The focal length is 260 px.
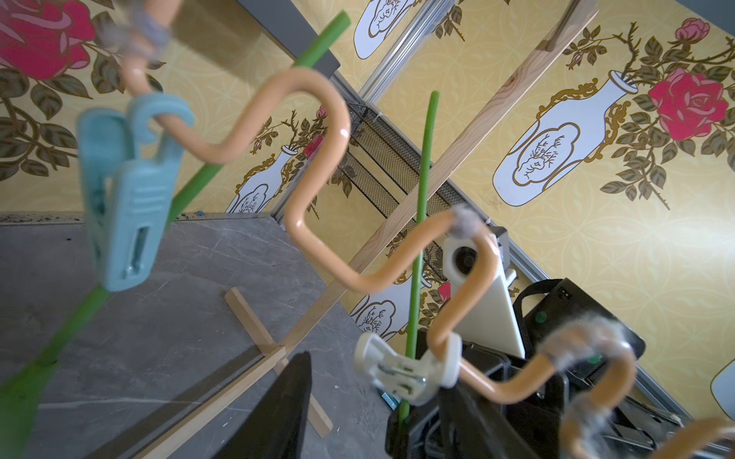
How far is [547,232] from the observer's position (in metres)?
0.589

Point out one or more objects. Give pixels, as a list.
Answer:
- light-blue peg (127,190)
- white peg (401,375)

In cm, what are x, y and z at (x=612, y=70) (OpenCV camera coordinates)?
(51.6, -30.2, 54.3)

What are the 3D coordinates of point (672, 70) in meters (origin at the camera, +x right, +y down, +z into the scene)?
(0.608, -0.286, 0.512)

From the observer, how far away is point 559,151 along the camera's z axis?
0.578m

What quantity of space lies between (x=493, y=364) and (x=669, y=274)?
25.91 inches

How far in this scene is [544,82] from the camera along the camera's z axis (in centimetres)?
58.4

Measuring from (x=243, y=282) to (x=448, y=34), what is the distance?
2.382 ft

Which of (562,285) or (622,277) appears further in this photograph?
(622,277)

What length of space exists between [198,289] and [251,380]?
17.8 cm

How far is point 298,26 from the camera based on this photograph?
27.3cm

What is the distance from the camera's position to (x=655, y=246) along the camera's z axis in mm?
527

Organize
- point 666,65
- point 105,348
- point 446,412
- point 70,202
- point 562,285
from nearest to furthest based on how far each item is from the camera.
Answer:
point 446,412 → point 562,285 → point 105,348 → point 70,202 → point 666,65

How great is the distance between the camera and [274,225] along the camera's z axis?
724 mm

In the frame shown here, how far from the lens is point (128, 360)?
303 mm

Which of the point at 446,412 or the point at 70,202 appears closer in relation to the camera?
the point at 446,412

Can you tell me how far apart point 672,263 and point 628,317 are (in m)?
0.131

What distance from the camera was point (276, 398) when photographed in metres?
0.073
